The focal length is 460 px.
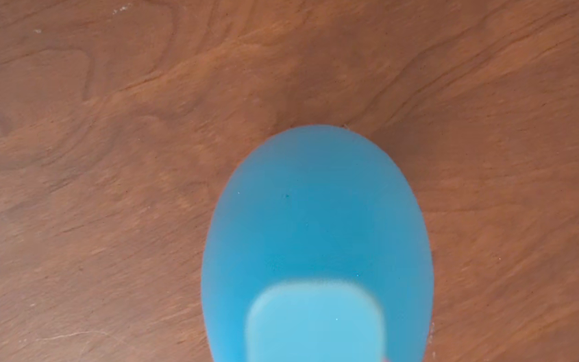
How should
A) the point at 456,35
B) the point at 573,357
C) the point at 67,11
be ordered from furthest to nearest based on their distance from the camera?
the point at 573,357 → the point at 456,35 → the point at 67,11

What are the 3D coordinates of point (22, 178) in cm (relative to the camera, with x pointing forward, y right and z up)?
(24.4, -13.3, -0.1)

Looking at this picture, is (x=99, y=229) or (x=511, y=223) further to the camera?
(x=511, y=223)

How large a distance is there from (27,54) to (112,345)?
5.70 inches

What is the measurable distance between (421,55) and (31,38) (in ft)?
0.636

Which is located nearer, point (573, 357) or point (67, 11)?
point (67, 11)

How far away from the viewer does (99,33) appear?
0.793 feet

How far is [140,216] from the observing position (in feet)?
0.827

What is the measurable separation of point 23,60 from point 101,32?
3.8 cm

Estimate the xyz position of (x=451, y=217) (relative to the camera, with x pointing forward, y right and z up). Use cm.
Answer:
(27.3, 9.8, -2.2)

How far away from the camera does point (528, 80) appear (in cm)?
26.8

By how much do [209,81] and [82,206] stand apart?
0.089 meters

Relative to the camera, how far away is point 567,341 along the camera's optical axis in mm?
293

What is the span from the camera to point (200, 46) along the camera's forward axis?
24.7 centimetres

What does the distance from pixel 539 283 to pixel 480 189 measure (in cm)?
7.6

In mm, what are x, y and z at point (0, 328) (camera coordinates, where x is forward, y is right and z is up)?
(250, -155, -76)

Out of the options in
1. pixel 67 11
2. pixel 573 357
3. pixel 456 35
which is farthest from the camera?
pixel 573 357

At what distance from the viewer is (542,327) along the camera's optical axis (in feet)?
0.949

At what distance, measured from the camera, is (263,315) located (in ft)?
0.201

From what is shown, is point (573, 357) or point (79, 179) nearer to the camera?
point (79, 179)

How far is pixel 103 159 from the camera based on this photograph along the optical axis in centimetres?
24.7

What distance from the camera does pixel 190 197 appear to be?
0.833 feet

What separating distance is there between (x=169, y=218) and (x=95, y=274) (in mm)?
49
